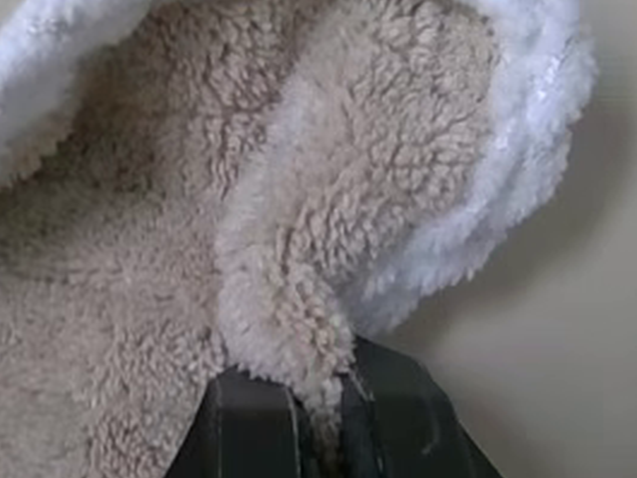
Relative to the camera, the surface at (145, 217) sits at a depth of 4 inches.
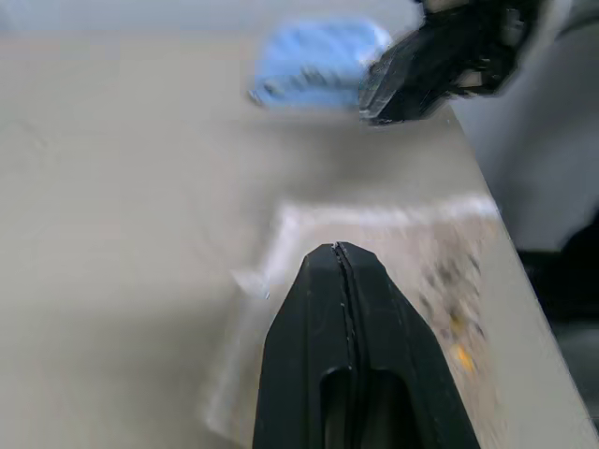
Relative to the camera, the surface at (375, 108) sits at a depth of 5 inches.
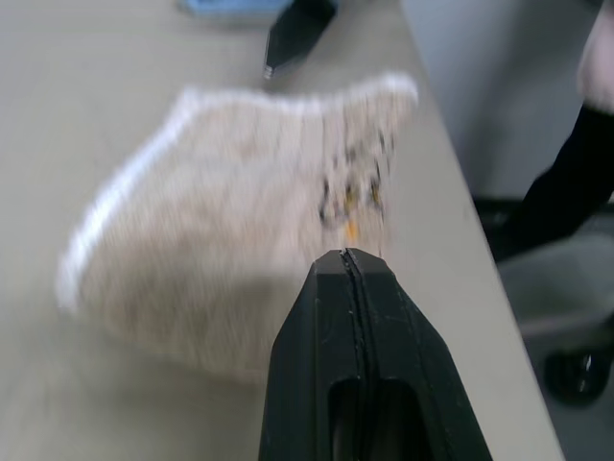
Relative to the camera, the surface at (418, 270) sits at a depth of 7 inches.
